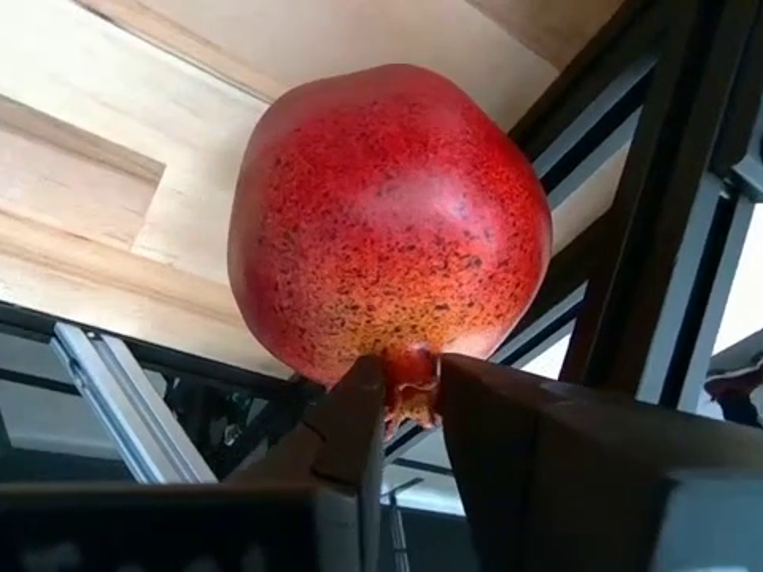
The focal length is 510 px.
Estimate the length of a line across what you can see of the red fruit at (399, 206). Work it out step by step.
Physical size ≈ 7.3 cm
Edge pixels: (278, 359), (479, 107)
Size in the image = √((479 - 278)² + (359 - 107)²) = 322 px
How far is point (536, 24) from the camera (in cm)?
14.2
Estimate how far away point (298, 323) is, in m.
0.109
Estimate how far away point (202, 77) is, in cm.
14.9
